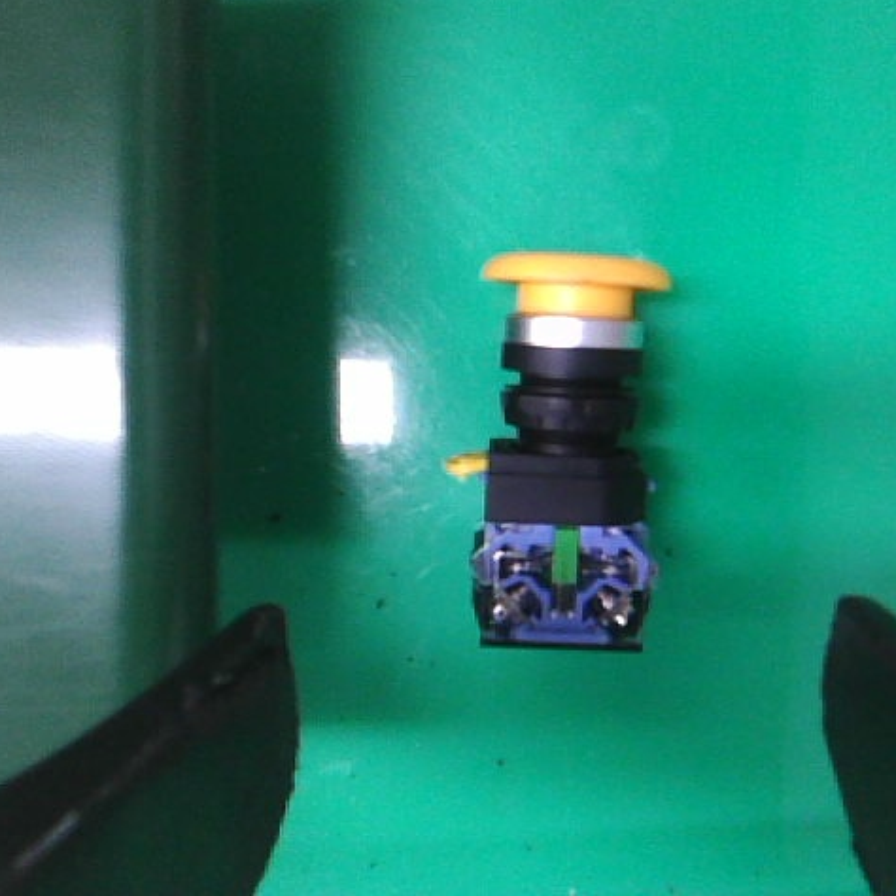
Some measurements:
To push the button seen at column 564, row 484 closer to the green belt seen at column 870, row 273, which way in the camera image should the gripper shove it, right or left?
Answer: right
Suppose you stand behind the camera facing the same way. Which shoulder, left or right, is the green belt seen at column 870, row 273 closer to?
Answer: right
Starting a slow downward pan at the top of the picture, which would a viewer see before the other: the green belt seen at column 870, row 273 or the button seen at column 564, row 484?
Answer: the green belt
